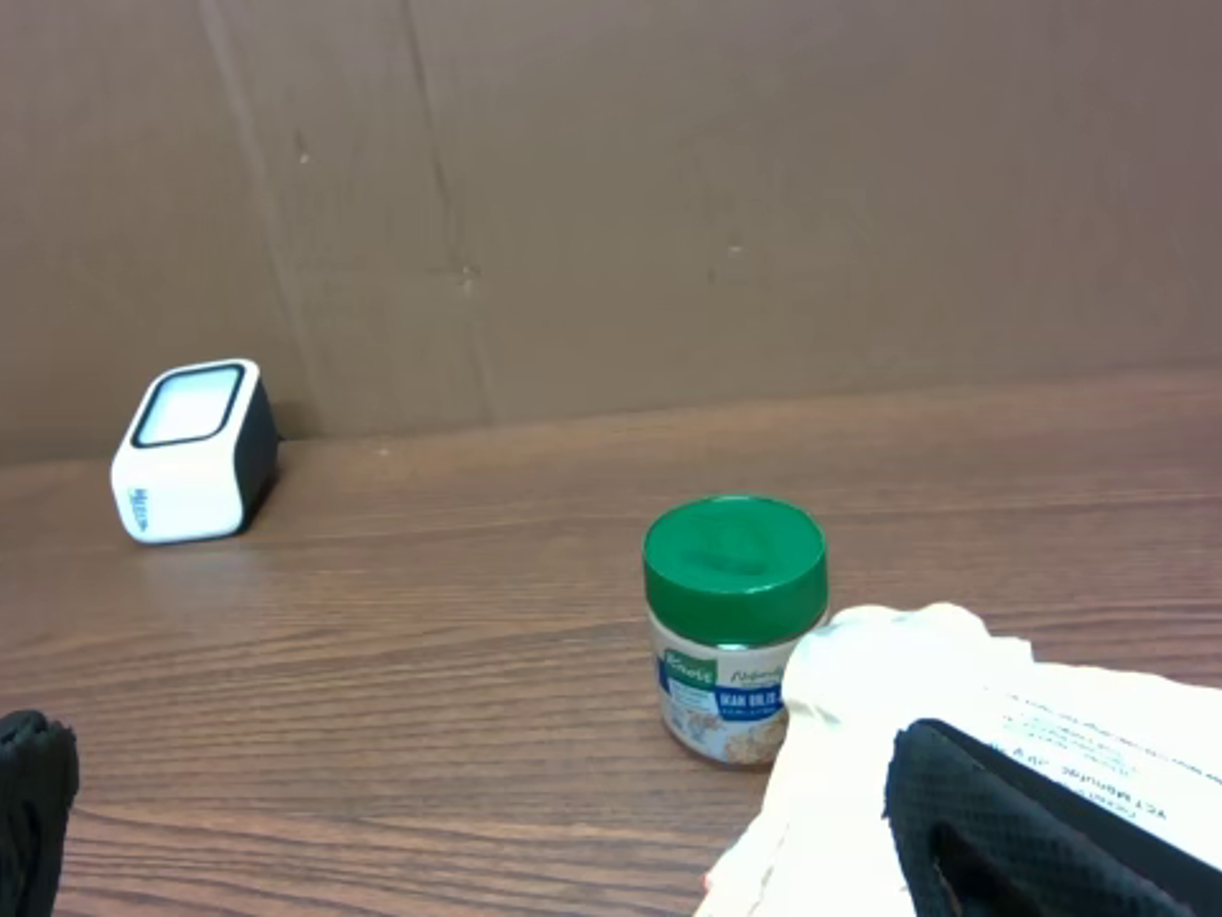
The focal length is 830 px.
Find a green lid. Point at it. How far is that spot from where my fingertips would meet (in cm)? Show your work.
Where the fingertips would meet: at (495, 758), depth ≈ 9.5 cm
Green lid: at (734, 546), depth ≈ 30.3 cm
Ahead = object depth − fingertip depth = 30.3 − 9.5 = 20.8 cm
Right of the fingertips ≈ 8.7 cm
Down from the fingertips ≈ -0.1 cm
Straight-line distance = √(ahead² + right² + down²) = √(20.8² + 8.7² + (-0.1)²) = 22.5 cm
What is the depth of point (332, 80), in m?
0.572
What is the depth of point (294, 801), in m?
0.340
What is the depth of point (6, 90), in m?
0.630
